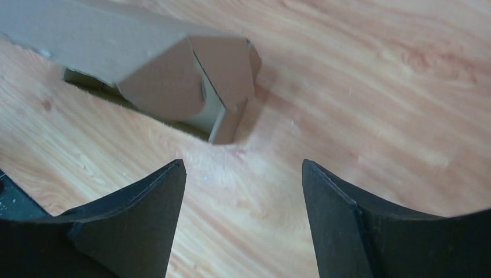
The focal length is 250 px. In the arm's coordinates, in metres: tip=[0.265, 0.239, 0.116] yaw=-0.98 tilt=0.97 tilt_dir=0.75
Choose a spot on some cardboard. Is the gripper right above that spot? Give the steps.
Cardboard: at (188, 60)
Where the gripper would land: (261, 162)
Gap right in the image ≈ -0.018 m
Gap up in the image ≈ 0.061 m
Image right, in the arm's axes = (cos(yaw), sin(yaw)) = (cos(-0.98), sin(-0.98)) = (0.557, -0.830)
Image up, in the arm's axes = (-sin(yaw), cos(yaw)) = (0.830, 0.557)
Move = gap right × image right + gap up × image up = -0.018 × (0.557, -0.830) + 0.061 × (0.830, 0.557) = (0.041, 0.049) m
Target = tip + move = (0.265, 0.239) + (0.041, 0.049) = (0.306, 0.288) m
Length of the move = √(0.041² + 0.049²) = 0.064 m
Lined up (within 0.02 m)? 0.064 ≥ 0.02, so no
